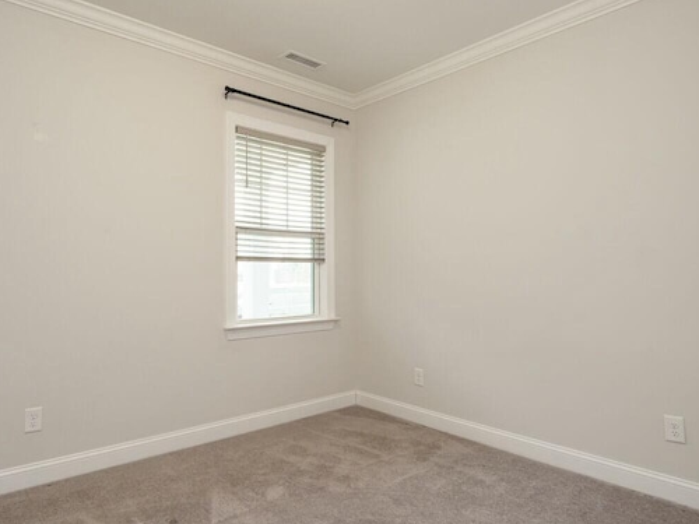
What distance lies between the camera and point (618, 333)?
109 inches

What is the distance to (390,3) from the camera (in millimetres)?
2860

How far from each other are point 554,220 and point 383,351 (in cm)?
175

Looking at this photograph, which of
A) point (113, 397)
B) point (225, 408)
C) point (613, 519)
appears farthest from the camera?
point (225, 408)

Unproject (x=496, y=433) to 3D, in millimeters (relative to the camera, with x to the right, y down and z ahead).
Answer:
(972, 1140, 3274)

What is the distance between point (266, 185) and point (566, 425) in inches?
103

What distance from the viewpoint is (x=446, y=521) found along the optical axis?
2.29 meters

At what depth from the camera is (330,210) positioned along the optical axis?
4154 mm

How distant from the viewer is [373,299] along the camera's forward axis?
4.18 metres

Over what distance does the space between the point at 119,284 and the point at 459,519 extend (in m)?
2.28

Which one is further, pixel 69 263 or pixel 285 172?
pixel 285 172

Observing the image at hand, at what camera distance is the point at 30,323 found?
258 centimetres

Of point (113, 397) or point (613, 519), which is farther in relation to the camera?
point (113, 397)

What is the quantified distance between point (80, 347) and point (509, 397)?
267 cm

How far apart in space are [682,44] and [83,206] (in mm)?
3364

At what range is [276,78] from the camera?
3.73 metres

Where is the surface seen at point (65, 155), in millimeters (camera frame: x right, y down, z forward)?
(-1639, -611, 2730)

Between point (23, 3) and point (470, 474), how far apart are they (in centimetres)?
363

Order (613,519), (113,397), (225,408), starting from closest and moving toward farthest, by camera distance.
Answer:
(613,519) < (113,397) < (225,408)

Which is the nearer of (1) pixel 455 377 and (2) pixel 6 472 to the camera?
(2) pixel 6 472

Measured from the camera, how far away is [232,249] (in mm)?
3455

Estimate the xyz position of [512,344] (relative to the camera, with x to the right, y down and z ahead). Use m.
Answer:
(1.06, 0.54, 3.23)

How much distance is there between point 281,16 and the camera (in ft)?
9.70
